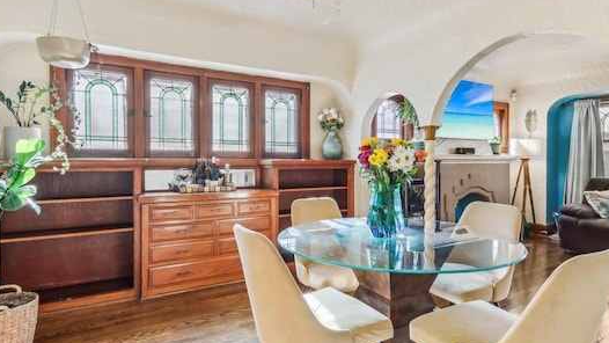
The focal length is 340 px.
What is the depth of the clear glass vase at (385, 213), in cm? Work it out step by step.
Edges: (384, 183), (384, 238)
Physical size: about 33.8 cm
Apparent size = 238 - 183 = 55 px
Depth = focal length * physical size / apparent size = 340 * 33.8 / 55 = 208.9 cm
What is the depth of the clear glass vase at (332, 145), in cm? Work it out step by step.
Edges: (332, 131), (332, 160)
Physical size: about 37.6 cm
Apparent size = 160 - 131 = 29 px
Depth = focal length * physical size / apparent size = 340 * 37.6 / 29 = 440.8 cm
